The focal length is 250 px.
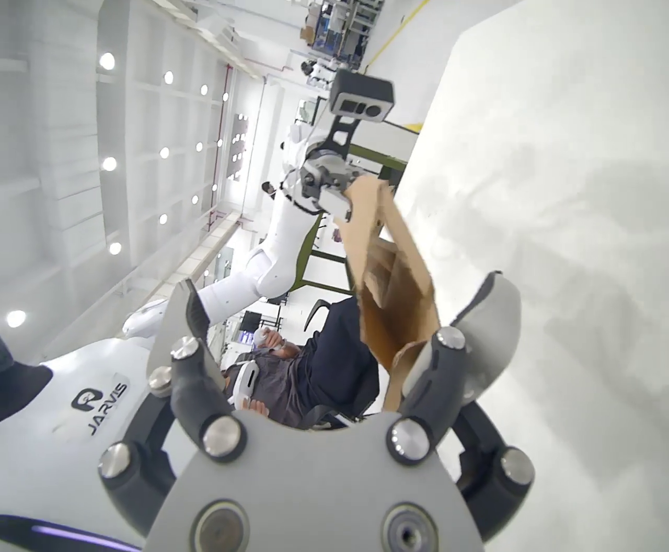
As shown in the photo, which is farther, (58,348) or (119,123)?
(119,123)

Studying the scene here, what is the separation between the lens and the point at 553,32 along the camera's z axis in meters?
0.262

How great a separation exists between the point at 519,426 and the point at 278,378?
37.01 inches

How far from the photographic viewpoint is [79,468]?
25.9 cm

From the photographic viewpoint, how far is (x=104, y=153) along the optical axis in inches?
166.40

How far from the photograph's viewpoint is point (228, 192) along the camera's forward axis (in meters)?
7.258

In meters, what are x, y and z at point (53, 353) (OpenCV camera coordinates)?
(-4.225, 1.324, 3.566)

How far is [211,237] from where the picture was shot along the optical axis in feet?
22.411

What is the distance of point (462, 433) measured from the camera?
0.077 m

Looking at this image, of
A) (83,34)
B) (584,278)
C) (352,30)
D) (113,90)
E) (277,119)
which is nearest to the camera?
(584,278)

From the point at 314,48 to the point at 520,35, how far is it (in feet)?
20.420

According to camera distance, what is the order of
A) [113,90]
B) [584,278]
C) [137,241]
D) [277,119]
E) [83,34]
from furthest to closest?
[277,119] > [137,241] > [113,90] > [83,34] > [584,278]

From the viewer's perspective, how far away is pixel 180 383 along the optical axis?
0.067m

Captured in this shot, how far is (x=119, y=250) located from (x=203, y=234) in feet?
7.588

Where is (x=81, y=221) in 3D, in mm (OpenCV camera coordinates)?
(-4125, -781, 3980)

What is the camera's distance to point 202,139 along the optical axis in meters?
6.426

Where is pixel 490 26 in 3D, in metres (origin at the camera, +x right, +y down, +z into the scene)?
(0.286, -0.418, 0.386)

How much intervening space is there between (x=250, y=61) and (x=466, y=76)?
8.146m

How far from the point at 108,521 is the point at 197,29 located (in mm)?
7182

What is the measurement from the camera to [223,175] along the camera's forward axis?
7218 millimetres

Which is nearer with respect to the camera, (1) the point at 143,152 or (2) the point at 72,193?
(2) the point at 72,193

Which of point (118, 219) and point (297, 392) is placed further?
point (118, 219)

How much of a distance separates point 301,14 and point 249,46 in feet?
6.039
